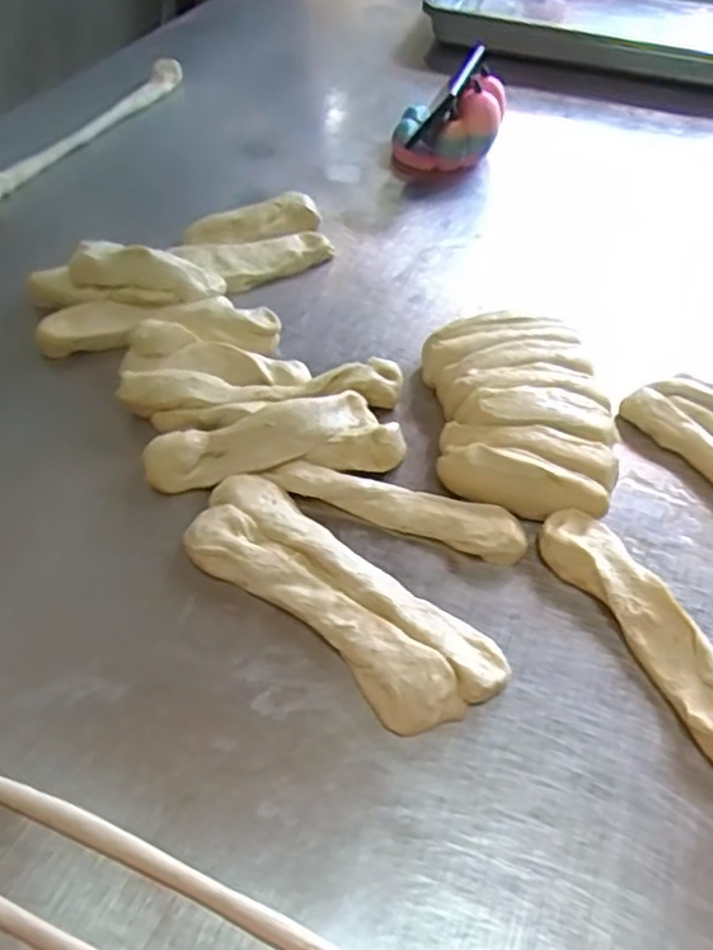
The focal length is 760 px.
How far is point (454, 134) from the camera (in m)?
0.753
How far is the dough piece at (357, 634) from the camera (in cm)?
42.5
